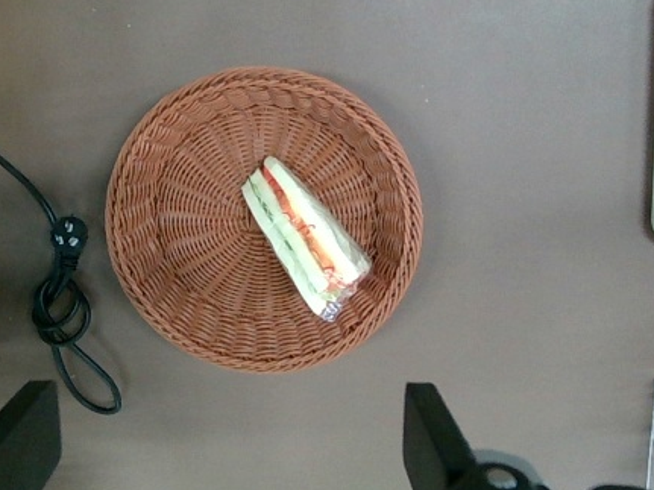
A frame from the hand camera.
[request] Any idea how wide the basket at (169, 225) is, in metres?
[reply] 0.29 m.
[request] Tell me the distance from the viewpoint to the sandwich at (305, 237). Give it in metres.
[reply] 0.50 m.
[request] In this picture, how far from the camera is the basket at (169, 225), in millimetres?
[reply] 589 mm.
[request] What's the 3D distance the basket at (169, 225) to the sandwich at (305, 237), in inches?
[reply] 6 in.
